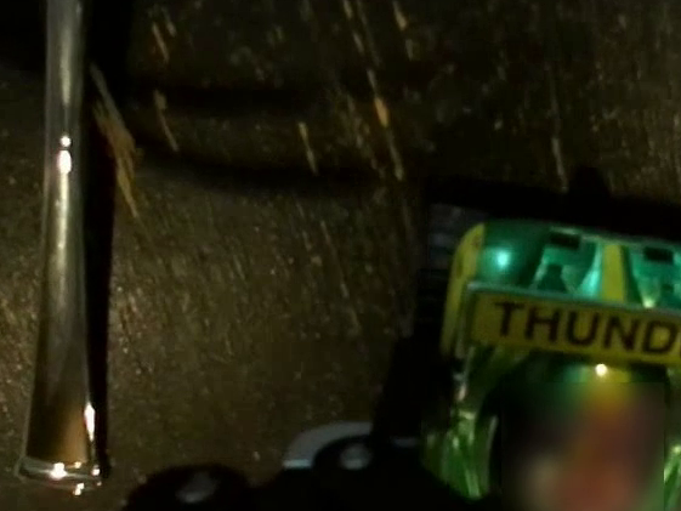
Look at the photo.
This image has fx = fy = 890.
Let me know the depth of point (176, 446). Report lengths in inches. About 8.0 in.
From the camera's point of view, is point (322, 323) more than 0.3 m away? No.
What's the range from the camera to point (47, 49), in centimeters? About 18.1 cm.
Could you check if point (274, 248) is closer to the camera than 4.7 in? No.
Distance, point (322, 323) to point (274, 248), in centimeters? About 1.8 cm.
